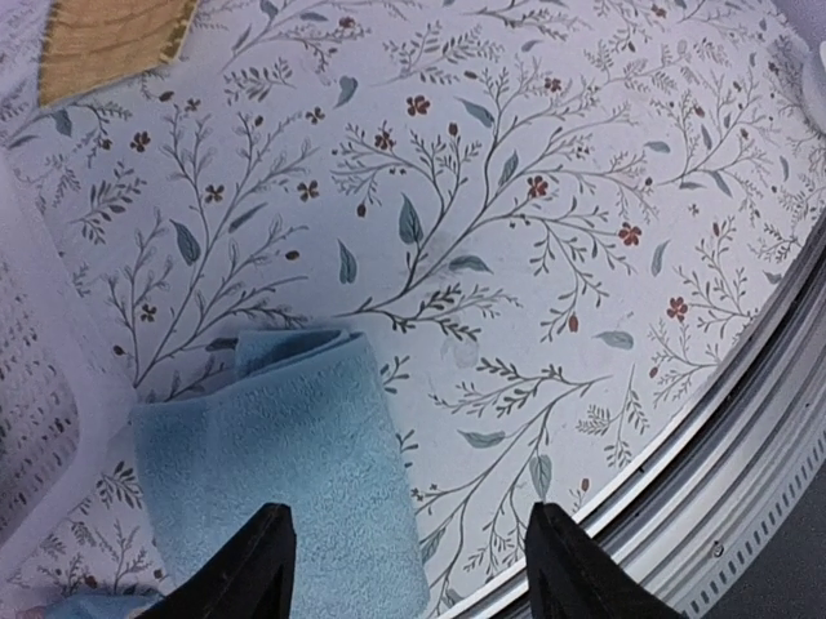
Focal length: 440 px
[request] Determine whether the gripper lies to the right or left of the white basket near [65, 399] in image coordinates.
[reply] right
[request] With the gripper held still, would the towel near [297, 435] need to move right to line up with it? Write 1 for yes and 0 for no.
[reply] 1
